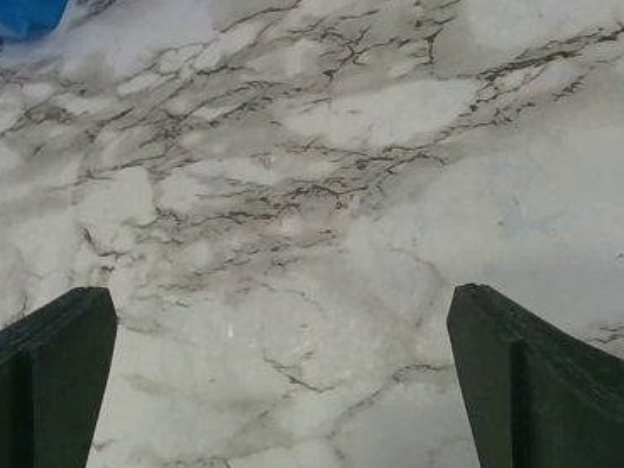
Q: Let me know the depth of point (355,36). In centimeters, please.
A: Approximately 26 cm.
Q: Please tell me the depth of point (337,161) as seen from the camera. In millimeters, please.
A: Approximately 251 mm.
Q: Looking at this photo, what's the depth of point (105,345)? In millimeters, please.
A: Approximately 142 mm.
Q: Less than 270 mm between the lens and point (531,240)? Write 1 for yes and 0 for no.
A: 1
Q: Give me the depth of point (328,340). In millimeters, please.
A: Approximately 232 mm.
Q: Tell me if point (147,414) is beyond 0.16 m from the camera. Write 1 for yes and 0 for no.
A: 1
